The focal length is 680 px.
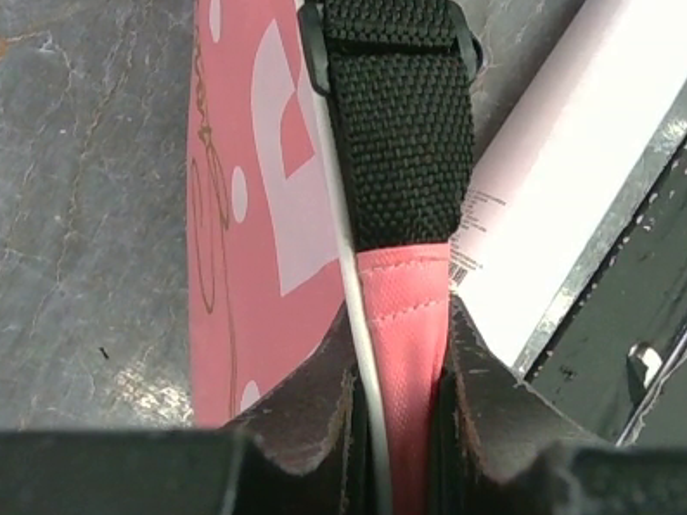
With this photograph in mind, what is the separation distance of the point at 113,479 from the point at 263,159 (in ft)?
0.422

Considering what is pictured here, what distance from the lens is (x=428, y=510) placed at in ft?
0.314

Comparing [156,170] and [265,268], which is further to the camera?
[156,170]

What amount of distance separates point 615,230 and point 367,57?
0.982 ft

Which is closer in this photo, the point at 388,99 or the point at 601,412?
the point at 388,99

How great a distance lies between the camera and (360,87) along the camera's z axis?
0.100 metres

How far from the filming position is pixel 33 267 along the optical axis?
31.9cm

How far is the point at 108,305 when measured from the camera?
32.4 centimetres

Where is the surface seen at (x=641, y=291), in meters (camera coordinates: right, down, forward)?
(0.165, 0.019, 0.364)

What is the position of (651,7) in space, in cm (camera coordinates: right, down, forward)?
(14.9, -12.1, 30.9)

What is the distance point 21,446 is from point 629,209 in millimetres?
372

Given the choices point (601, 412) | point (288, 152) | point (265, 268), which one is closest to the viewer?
point (288, 152)

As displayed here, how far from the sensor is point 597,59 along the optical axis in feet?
1.005

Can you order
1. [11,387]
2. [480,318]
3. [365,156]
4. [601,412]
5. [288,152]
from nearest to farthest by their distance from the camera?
[365,156] < [288,152] < [480,318] < [11,387] < [601,412]

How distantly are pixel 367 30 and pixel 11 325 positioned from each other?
27.1 cm

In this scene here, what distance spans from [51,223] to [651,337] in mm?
311

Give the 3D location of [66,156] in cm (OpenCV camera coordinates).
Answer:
(-12.5, -4.6, 32.1)

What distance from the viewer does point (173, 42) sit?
32.7cm

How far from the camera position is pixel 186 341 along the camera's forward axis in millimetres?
328

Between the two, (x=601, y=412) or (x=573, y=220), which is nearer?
(x=573, y=220)

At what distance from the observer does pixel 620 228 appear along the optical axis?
1.190ft

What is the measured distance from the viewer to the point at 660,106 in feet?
1.009
